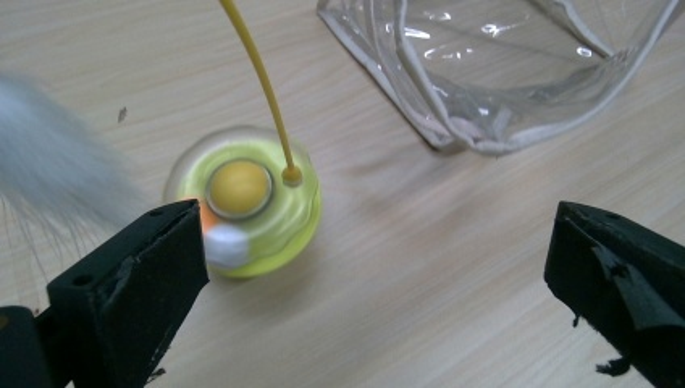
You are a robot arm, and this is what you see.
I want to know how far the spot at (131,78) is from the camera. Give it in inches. 12
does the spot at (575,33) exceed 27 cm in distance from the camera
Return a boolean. true
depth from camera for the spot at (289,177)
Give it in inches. 8
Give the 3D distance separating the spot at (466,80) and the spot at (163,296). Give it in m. 0.33
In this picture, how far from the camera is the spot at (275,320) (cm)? 21
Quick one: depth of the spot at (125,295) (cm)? 6
